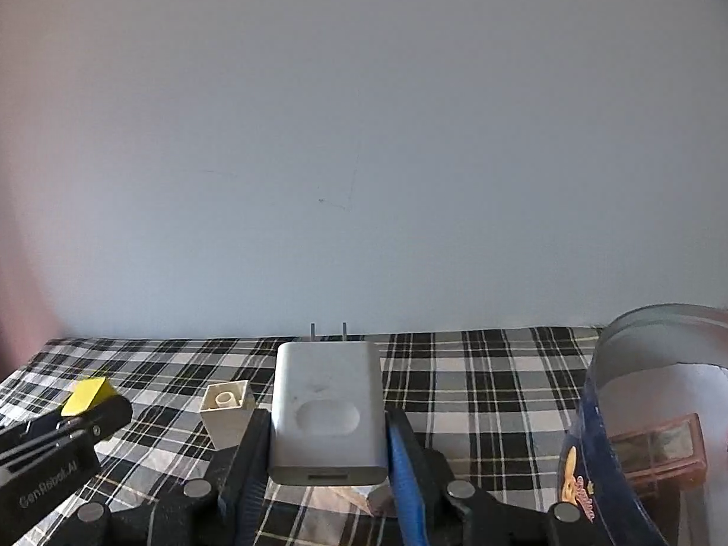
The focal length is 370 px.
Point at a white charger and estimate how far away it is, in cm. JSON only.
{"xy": [329, 440], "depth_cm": 10.5}
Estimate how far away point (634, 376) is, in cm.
20.9
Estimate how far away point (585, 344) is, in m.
0.276
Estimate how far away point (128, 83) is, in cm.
29.6
